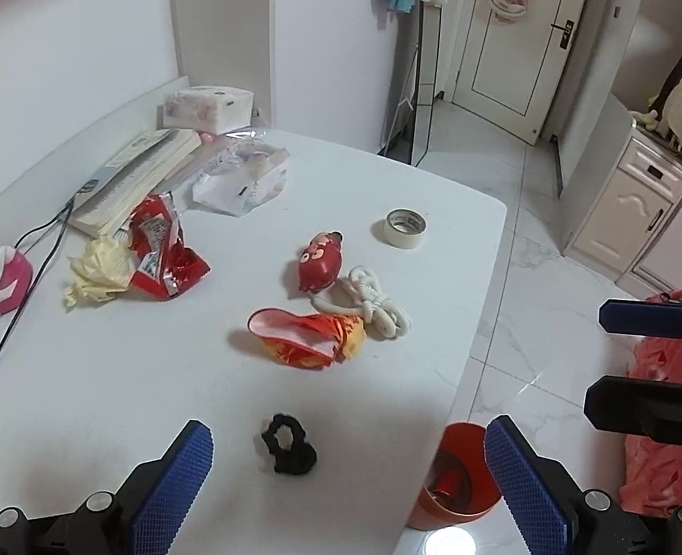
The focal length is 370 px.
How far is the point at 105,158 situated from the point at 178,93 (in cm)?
15.2

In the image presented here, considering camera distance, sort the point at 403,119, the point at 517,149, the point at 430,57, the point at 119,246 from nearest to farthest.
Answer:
the point at 119,246 < the point at 430,57 < the point at 403,119 < the point at 517,149

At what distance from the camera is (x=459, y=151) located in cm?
213.1

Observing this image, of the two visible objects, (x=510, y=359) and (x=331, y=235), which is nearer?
(x=331, y=235)

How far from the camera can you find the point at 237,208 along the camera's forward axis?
0.427 meters

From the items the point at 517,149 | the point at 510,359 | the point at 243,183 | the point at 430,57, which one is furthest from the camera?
the point at 517,149

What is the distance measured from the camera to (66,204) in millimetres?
428

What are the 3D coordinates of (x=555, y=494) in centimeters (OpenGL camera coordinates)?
(5.1, -4.9, -6.5)

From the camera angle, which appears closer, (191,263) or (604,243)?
(191,263)

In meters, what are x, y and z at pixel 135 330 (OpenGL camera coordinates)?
(-0.200, -0.046, -0.316)

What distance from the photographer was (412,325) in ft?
1.112

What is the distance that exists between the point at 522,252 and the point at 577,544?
5.494 feet

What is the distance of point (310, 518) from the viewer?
219mm

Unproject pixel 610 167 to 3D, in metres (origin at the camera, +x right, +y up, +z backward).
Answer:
(1.102, 0.502, -1.185)

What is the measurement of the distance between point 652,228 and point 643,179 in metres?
0.252

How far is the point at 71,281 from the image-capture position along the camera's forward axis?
1.160 feet

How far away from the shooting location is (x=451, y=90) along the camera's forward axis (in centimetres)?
265.6

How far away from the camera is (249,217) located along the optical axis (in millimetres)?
430

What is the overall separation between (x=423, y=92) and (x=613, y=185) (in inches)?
37.59

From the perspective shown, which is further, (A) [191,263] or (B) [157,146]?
(B) [157,146]

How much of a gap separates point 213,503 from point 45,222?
1.506 ft

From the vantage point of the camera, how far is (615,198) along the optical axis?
121.9 cm

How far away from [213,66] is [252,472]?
60.3cm
